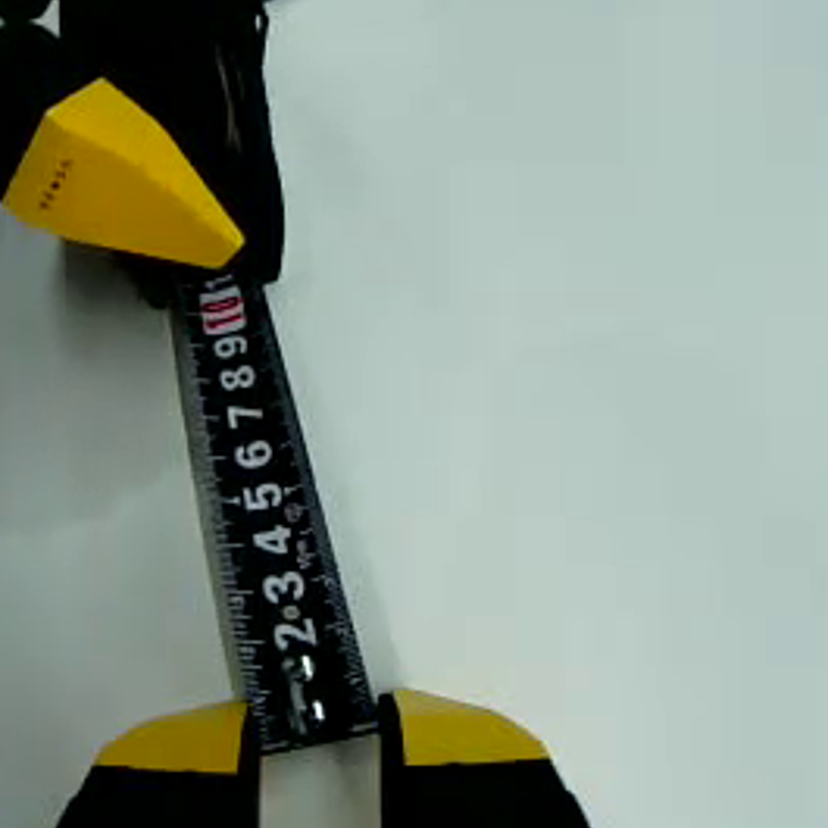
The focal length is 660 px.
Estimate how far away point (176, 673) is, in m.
0.13
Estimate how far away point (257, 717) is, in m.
0.11
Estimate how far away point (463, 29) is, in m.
0.23
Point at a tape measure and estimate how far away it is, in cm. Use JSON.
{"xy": [292, 645], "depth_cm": 11.7}
